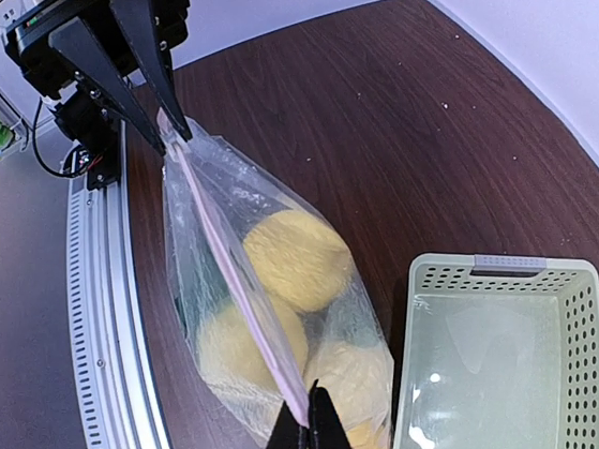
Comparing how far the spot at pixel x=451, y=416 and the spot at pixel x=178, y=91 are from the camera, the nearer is the spot at pixel x=451, y=416.
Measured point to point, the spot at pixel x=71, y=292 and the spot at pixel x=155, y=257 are 15.9 cm apart.
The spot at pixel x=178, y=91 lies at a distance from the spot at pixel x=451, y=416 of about 68.5 cm.
